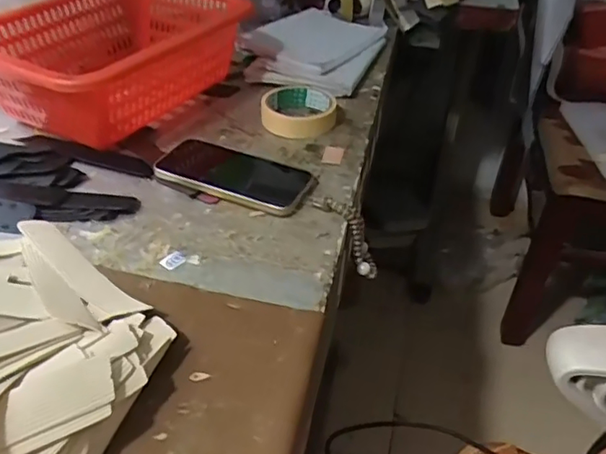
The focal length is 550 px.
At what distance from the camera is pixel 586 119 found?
111.1 cm

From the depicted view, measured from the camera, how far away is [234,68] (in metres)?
0.807

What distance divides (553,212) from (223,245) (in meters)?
0.753

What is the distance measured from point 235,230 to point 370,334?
2.793 feet

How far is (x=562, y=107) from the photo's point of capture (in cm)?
120.3

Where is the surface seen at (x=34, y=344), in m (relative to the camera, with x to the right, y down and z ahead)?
(-0.172, 0.075, 0.355)

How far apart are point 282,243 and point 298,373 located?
14.7 centimetres

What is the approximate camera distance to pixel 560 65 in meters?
1.185

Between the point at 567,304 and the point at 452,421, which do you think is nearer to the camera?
the point at 452,421

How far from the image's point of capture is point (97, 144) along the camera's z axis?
61.1 cm

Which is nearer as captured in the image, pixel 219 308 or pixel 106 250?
pixel 219 308

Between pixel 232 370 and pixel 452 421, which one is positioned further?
pixel 452 421

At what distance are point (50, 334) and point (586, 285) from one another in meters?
1.433

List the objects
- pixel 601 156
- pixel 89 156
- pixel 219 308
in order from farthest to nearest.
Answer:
pixel 601 156
pixel 89 156
pixel 219 308

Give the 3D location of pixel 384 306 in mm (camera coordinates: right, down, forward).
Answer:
(202, 197, 1369)

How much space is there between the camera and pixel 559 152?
1.048 metres

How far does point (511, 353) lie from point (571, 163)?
0.542 m

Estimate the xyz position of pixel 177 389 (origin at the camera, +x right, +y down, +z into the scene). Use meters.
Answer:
(-0.088, 0.114, 0.389)

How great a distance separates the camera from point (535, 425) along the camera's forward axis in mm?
1262

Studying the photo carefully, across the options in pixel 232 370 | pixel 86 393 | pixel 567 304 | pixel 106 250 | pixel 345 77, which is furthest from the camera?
pixel 567 304

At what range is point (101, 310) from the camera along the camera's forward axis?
1.369ft

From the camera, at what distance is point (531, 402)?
129.5 cm

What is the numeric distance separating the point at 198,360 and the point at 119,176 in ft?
0.872
